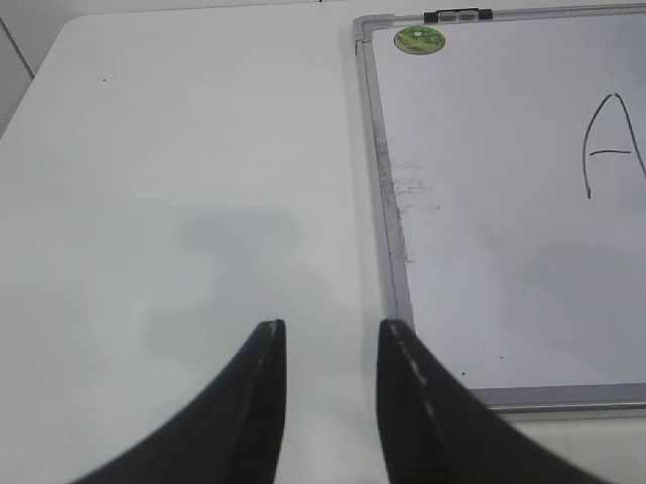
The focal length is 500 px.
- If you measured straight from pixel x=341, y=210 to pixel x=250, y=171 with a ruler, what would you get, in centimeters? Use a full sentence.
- The direct distance between pixel x=341, y=210 and pixel x=250, y=171 works out to 9.2 centimeters.
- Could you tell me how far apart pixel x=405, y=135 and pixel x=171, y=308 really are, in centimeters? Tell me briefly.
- Straight-line distance, pixel x=405, y=135 to pixel x=171, y=308: 25.0 centimeters.
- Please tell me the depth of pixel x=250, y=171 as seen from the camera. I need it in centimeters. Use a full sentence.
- The image puts pixel x=250, y=171 at a depth of 44.0 centimeters.
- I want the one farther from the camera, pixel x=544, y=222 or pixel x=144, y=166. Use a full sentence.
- Between pixel x=544, y=222 and pixel x=144, y=166, the one lying at greater depth is pixel x=144, y=166.
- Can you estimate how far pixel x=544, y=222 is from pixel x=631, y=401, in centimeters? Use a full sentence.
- A straight line from pixel x=631, y=401 to pixel x=544, y=222 would be 13.7 centimeters long.
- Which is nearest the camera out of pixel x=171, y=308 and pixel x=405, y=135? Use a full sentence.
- For pixel x=171, y=308 versus pixel x=405, y=135, closer to the camera is pixel x=171, y=308.
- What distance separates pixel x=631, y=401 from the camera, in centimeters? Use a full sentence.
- In this image, the depth of pixel x=631, y=401 is roughly 30.3 centimeters.
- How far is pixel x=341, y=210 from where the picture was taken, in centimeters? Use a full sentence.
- The range from the camera to pixel x=341, y=210 is 40.9 centimeters.
